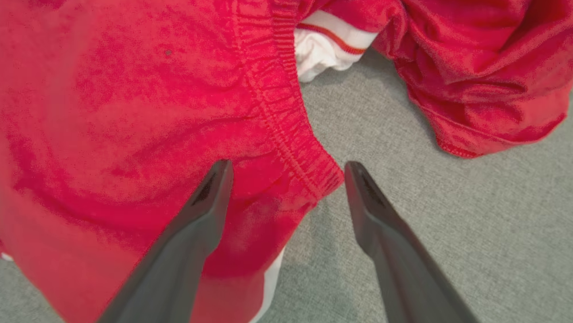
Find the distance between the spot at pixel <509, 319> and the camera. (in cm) 15.2 cm.
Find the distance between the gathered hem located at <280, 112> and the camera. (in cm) 11.7 cm.
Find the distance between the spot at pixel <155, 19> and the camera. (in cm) 9.9 cm.
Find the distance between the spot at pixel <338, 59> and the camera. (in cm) 13.9 cm.
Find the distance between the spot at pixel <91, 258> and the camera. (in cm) 10.2 cm.
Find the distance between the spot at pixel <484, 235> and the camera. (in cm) 15.6 cm.
